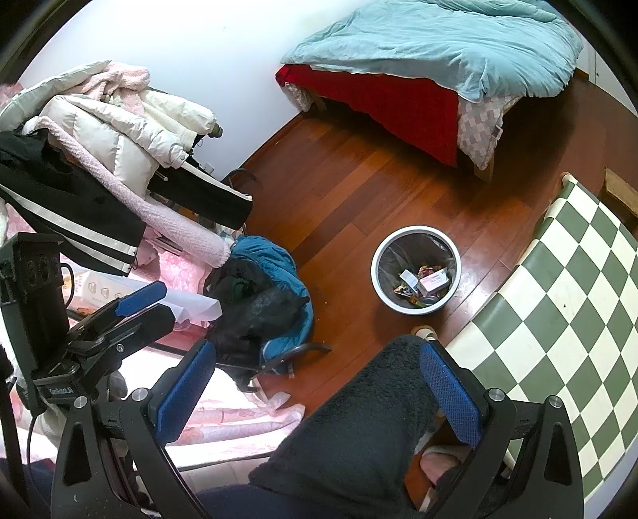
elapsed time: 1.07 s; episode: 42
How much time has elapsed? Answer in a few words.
1.07 s

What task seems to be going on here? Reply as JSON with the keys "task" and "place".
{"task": "unclear, possibly tidying up the room", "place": "bedroom"}

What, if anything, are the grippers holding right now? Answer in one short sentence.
The grippers aren't holding anything.

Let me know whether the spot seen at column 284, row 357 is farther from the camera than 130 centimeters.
no

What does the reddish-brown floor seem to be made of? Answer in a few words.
Wood or wood-look planks

